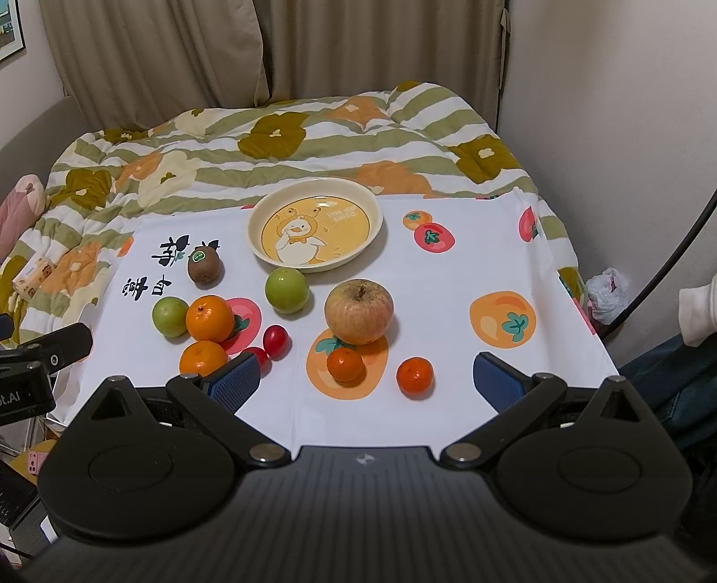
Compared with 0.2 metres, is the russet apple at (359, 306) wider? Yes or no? no
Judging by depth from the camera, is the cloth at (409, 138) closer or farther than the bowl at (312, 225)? farther
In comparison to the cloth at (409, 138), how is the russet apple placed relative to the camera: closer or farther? closer
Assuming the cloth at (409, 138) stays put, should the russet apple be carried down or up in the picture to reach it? up
